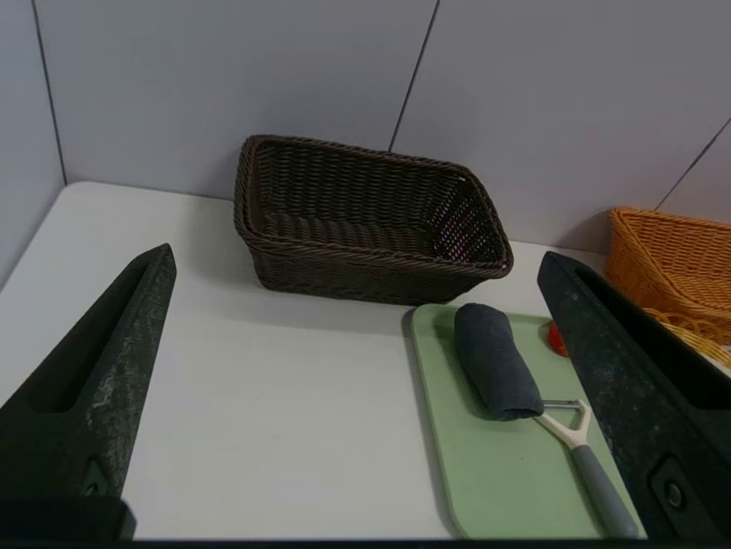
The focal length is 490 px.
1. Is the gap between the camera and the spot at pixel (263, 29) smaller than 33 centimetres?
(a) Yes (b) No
(b) No
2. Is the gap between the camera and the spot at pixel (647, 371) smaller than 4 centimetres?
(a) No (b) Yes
(a) No
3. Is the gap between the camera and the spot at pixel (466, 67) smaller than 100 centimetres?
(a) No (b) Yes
(b) Yes
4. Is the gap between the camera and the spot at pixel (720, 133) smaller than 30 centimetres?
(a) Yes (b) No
(b) No
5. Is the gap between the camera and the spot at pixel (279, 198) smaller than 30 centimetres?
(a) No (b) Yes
(a) No
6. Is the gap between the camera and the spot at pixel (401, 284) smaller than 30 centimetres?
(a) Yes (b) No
(b) No
